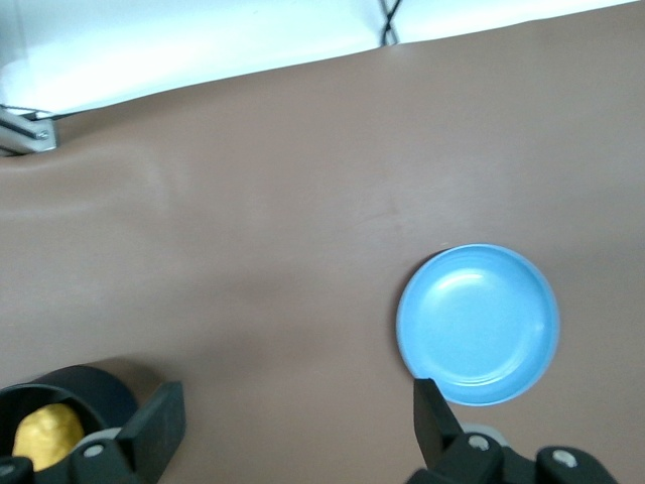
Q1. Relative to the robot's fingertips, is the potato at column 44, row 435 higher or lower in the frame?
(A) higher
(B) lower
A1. B

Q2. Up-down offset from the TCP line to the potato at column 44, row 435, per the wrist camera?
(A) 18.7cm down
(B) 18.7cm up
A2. A

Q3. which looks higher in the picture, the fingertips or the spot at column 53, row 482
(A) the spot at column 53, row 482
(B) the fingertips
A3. B

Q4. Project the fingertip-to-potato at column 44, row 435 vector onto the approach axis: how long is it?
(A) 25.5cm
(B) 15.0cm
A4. A

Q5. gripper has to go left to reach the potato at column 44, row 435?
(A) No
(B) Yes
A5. B

